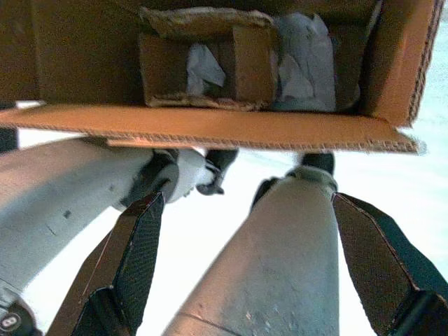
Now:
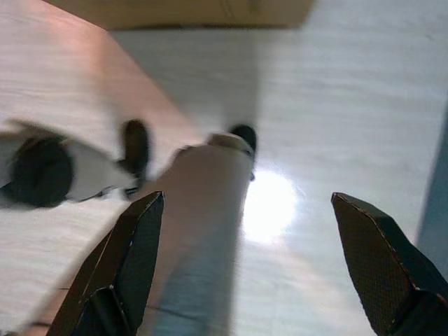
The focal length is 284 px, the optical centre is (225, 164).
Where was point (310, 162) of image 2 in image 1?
hidden
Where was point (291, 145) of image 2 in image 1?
hidden
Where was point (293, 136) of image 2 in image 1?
hidden
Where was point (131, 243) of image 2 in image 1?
on the gripper
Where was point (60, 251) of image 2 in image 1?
hidden
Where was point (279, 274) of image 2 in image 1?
out of view
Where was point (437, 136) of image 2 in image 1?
out of view
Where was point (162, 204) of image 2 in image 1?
on the gripper
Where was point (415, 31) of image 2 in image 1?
out of view
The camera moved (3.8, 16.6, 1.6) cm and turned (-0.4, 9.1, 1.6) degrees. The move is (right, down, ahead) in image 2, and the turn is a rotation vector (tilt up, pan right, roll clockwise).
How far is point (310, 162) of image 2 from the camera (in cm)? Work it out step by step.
Same point in image 1: hidden, so can't triangulate
Estimated depth ≈ 52.2 cm
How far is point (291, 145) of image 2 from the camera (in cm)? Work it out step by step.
Same point in image 1: hidden, so can't triangulate
Estimated depth ≈ 52.4 cm
